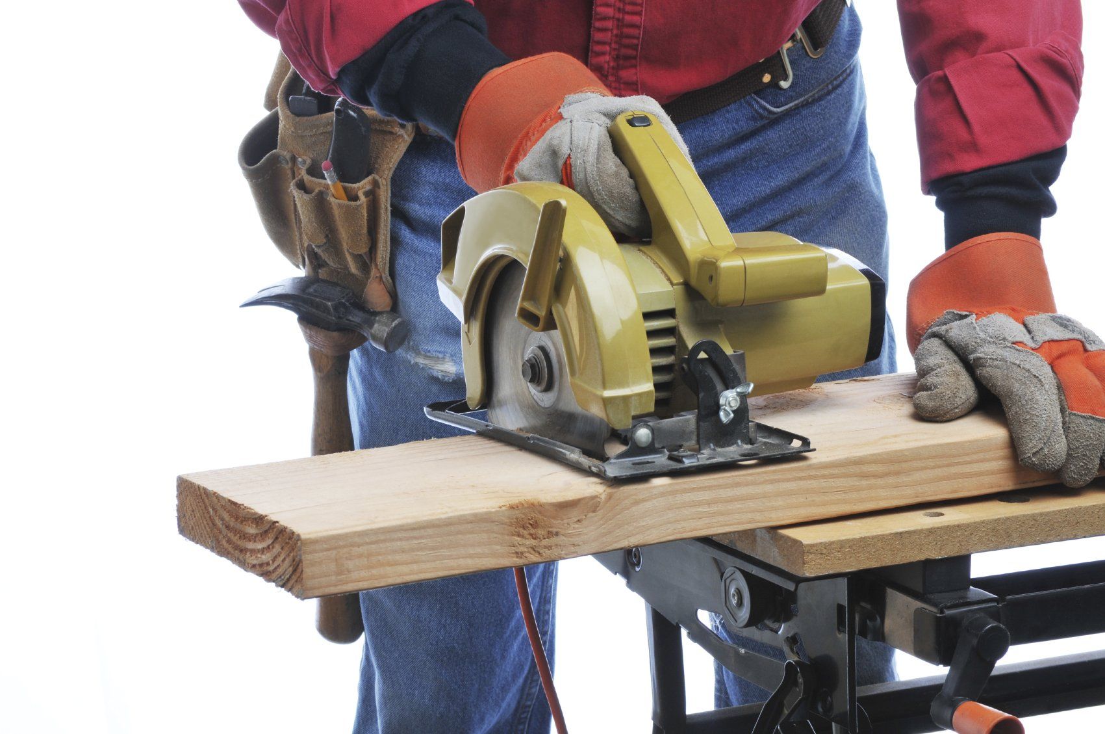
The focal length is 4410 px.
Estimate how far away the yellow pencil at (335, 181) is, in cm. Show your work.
Edges: (324, 160), (343, 201)
Actual span parallel to the image plane: about 3.1 cm
Apparent span = sqrt((343 - 324)^2 + (201 - 160)^2) = 45 px
Depth = focal length * actual span / apparent span = 4410 * 3.1 / 45 = 303.8 cm
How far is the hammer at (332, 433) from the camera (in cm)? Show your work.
Edges: (277, 282), (360, 636)
Actual span parallel to the image plane: about 26.0 cm
Apparent span = sqrt((360 - 277)^2 + (636 - 282)^2) = 364 px
Depth = focal length * actual span / apparent span = 4410 * 26.0 / 364 = 315.0 cm
